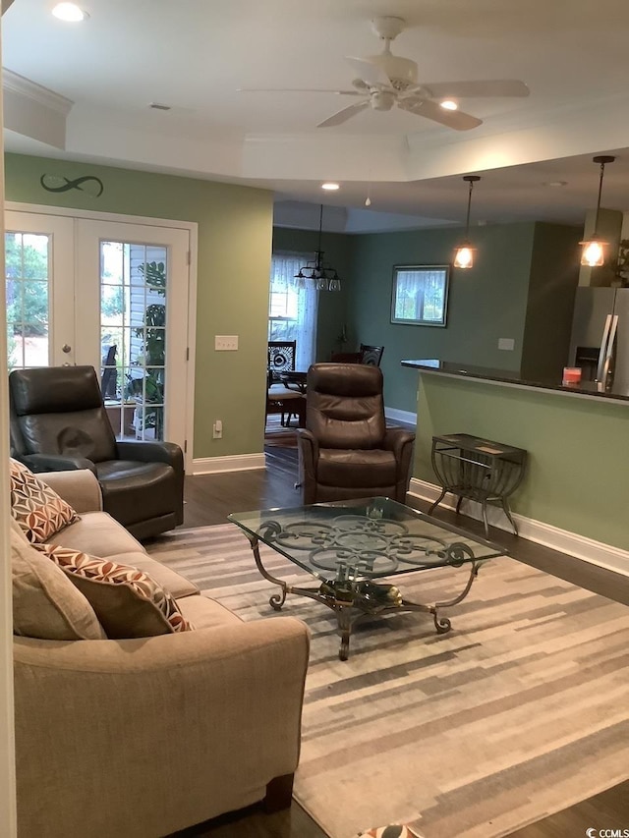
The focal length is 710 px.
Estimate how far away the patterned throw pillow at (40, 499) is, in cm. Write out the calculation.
Edges: (10, 458), (74, 523)
Actual size ≈ 37.3 cm
Apparent size = √((74 − 10)² + (523 − 458)²) = 91 px
Distance = focal length × actual size ÷ apparent size = 710 × 37.3 ÷ 91 = 291.0 cm
